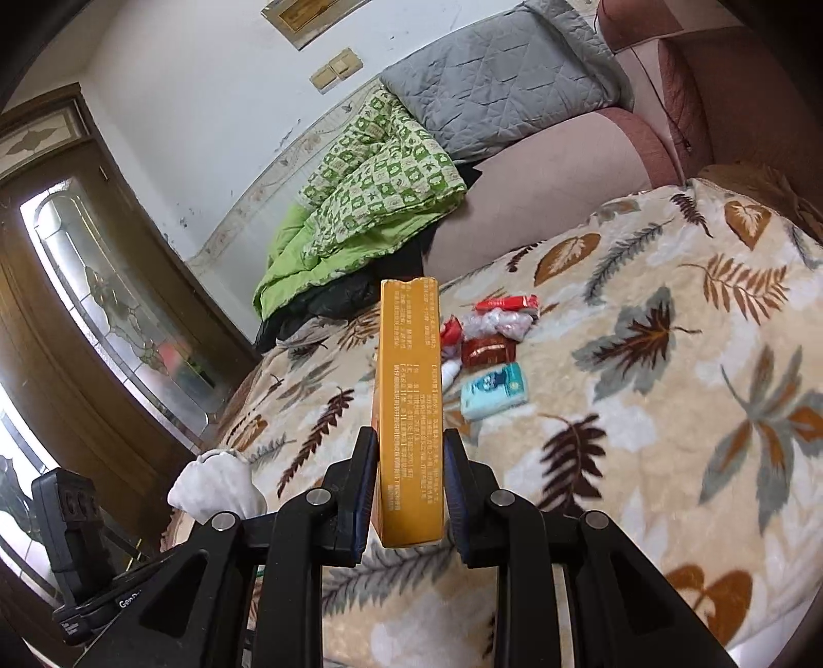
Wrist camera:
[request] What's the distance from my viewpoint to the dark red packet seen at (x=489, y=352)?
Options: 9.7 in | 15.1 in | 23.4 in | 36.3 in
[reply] 15.1 in
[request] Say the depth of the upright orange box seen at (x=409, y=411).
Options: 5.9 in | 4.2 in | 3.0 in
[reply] 4.2 in
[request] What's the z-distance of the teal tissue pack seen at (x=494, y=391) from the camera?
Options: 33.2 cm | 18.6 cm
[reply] 33.2 cm
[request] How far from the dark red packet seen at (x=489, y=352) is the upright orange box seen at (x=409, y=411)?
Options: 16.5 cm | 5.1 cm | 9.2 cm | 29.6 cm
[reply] 29.6 cm
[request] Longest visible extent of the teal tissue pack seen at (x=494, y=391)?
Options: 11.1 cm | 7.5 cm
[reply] 7.5 cm
